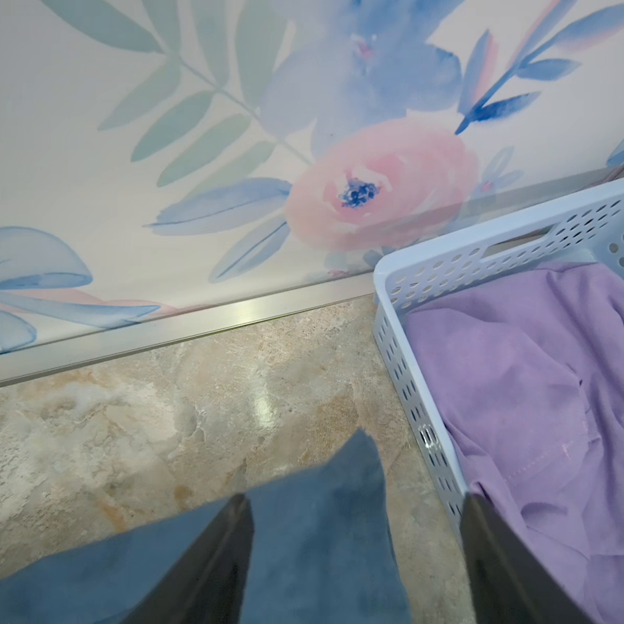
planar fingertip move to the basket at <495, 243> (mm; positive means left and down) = (-93, -17)
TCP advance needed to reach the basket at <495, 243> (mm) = 186
